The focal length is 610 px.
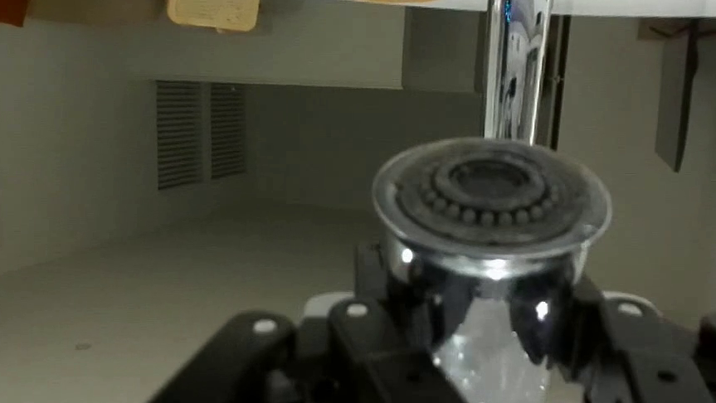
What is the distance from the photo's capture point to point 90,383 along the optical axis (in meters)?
3.446

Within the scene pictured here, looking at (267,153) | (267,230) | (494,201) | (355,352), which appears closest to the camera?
(355,352)

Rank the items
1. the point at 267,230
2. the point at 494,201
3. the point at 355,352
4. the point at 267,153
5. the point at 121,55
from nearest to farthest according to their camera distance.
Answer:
the point at 355,352 → the point at 494,201 → the point at 121,55 → the point at 267,230 → the point at 267,153

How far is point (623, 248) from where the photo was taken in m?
4.985

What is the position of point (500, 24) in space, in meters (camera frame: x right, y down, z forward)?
(0.082, -0.102, 0.356)

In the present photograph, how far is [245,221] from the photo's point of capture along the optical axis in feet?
24.037

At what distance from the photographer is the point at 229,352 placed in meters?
0.110

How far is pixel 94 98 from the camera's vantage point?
5.741 m

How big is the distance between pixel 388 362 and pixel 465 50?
6.054 m

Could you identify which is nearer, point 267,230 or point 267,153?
point 267,230

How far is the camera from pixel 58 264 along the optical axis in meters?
5.489

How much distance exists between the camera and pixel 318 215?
7.817m

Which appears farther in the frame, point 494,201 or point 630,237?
point 630,237

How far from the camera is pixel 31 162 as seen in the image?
5231 mm

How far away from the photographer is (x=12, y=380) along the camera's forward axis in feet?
11.281

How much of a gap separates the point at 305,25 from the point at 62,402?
373.3 cm

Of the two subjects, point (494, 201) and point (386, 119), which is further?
point (386, 119)

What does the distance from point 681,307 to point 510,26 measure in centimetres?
514.0

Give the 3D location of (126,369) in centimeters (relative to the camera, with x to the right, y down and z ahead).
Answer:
(-140.4, 102.0, 364.8)

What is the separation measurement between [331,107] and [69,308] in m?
4.138

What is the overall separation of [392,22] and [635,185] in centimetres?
240.3

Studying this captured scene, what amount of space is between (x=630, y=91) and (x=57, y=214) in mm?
5068

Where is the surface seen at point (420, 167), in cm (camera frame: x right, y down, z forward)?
(1.5, -0.8, 14.5)
